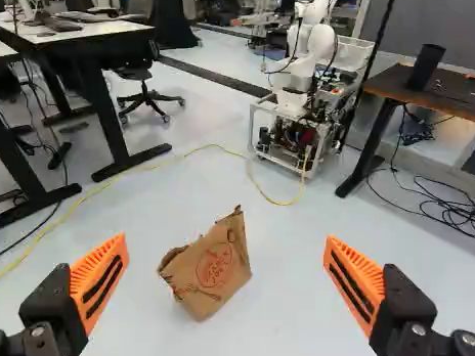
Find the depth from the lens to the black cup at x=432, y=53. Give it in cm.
94.2cm
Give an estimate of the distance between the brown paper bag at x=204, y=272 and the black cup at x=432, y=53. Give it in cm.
121.9cm
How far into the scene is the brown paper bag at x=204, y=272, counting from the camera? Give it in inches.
35.0in
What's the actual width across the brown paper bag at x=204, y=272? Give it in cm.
32.8cm
